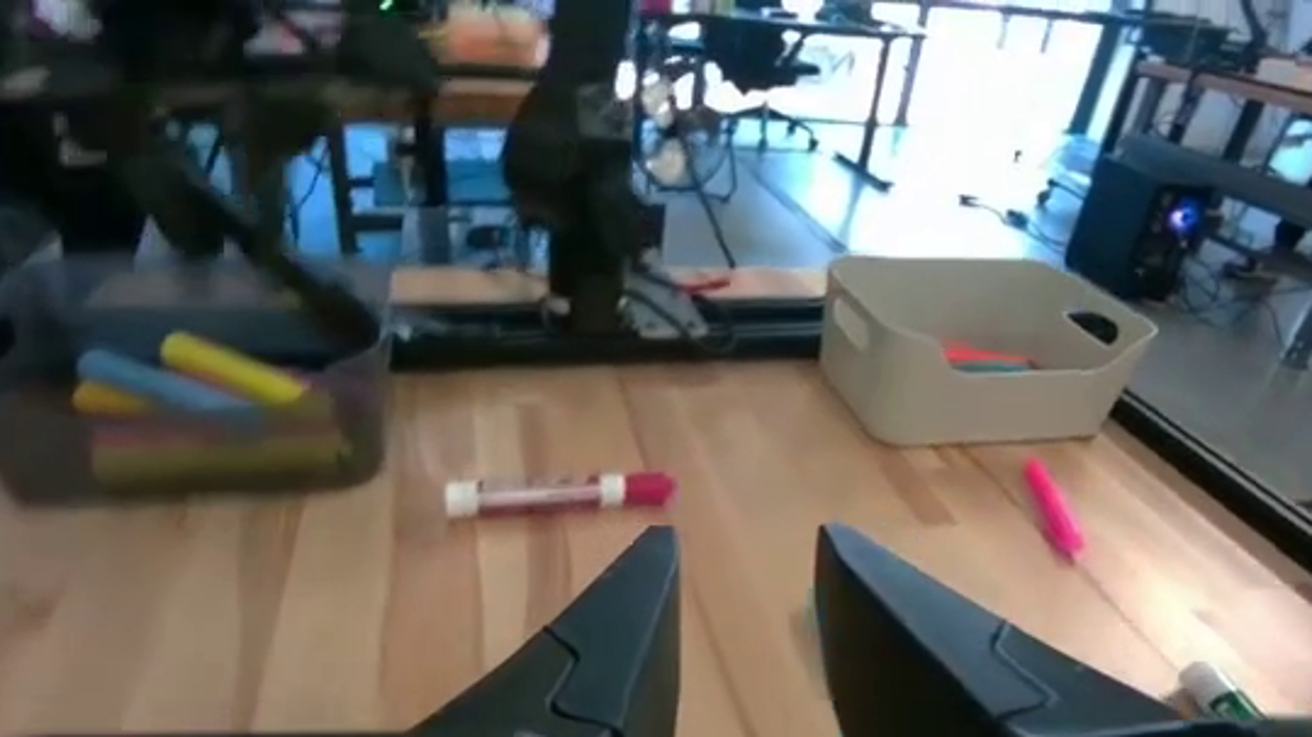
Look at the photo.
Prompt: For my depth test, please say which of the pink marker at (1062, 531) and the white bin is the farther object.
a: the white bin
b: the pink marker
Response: a

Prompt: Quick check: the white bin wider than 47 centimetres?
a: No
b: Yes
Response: a

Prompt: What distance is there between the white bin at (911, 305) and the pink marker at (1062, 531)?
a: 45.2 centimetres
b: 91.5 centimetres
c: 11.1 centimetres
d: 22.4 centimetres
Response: d

